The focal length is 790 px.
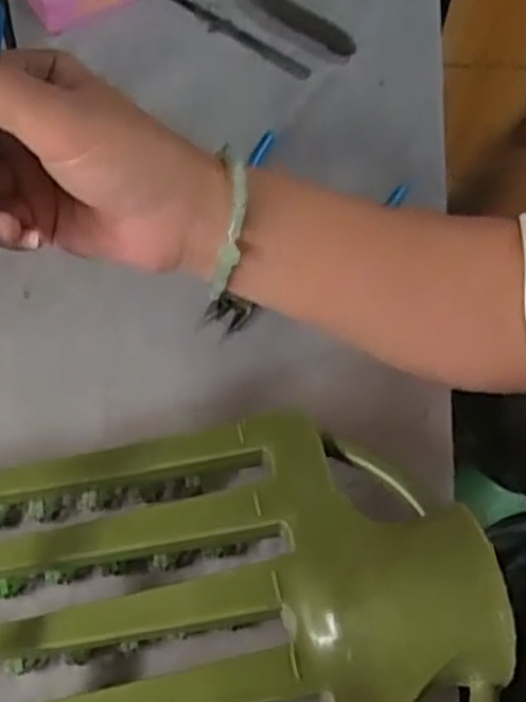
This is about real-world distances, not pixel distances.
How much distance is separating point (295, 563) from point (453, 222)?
18.5 centimetres

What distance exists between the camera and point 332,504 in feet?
1.158

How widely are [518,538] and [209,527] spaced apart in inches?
9.73

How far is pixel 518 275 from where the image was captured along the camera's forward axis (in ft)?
1.315

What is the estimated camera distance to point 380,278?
0.382 metres

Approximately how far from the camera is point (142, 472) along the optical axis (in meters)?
0.367

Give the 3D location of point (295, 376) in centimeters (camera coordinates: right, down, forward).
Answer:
(1.8, 1.7, 45.4)

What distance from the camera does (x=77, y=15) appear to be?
62.8 cm

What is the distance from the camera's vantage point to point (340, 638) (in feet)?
1.038

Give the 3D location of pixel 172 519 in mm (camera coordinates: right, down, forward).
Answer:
(-41, 77, 349)

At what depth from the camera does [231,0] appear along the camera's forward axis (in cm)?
64.0

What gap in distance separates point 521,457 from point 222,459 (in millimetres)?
558

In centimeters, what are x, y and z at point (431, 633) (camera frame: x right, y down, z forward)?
(6.7, 11.5, 31.1)

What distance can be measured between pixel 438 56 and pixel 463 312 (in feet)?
0.917

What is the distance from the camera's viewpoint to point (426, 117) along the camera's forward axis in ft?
1.838

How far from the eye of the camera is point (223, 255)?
351mm

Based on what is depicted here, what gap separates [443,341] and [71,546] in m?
0.205

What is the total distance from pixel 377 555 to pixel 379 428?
115 millimetres
